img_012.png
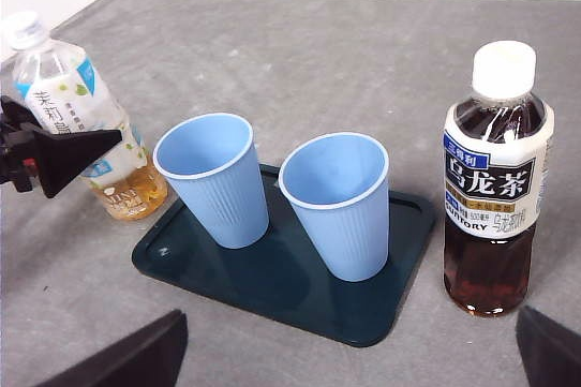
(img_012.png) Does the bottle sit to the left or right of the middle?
Right.

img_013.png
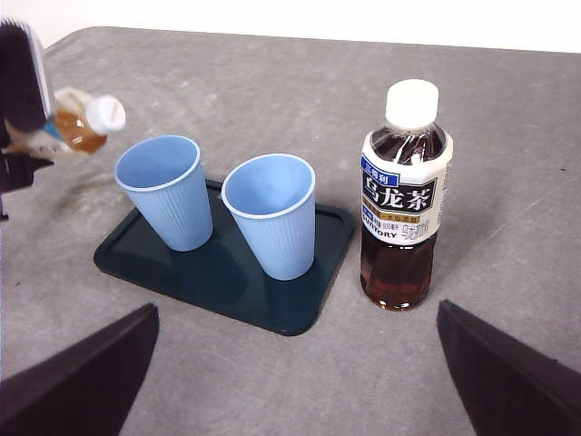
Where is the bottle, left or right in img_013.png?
Right.

